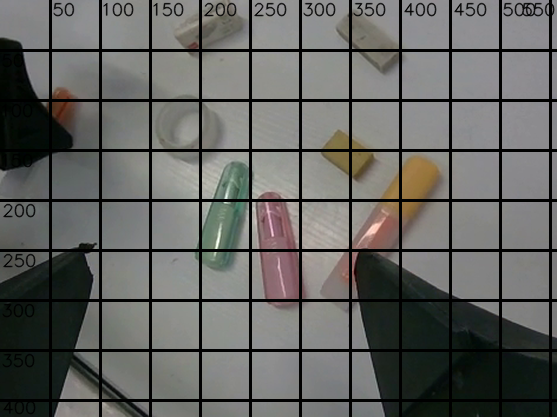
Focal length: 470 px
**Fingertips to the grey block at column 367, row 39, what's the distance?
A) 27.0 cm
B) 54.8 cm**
A

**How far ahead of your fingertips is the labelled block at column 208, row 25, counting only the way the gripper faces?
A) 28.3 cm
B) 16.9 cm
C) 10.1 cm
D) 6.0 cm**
A

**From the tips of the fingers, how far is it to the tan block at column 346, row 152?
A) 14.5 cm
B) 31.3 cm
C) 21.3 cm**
C

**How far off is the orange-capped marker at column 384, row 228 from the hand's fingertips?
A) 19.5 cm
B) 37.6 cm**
A

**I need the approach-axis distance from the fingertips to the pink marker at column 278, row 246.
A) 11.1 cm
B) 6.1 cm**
A

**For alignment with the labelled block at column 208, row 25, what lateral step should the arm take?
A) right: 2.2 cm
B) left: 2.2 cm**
B

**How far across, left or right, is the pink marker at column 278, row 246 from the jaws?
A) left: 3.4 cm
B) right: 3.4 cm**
B

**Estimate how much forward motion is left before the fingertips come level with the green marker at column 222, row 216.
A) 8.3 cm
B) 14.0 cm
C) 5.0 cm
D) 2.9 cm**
B

